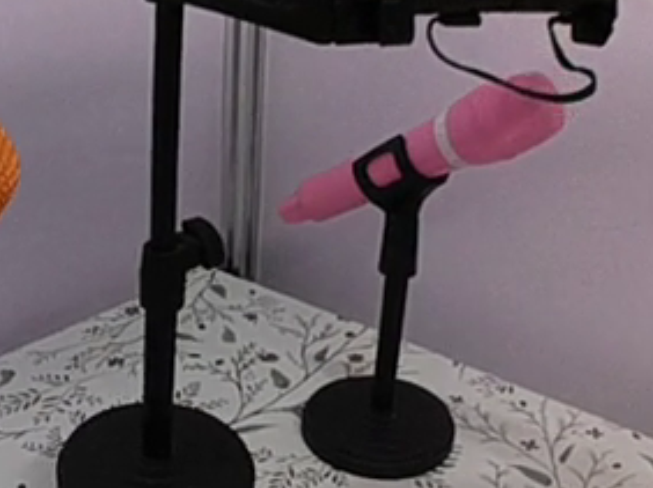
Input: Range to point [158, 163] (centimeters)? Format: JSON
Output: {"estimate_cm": 33.8}
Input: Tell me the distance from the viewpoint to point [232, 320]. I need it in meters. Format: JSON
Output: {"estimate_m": 0.709}
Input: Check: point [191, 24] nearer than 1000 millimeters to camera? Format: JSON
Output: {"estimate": true}
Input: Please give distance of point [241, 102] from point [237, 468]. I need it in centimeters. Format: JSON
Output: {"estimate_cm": 45.6}
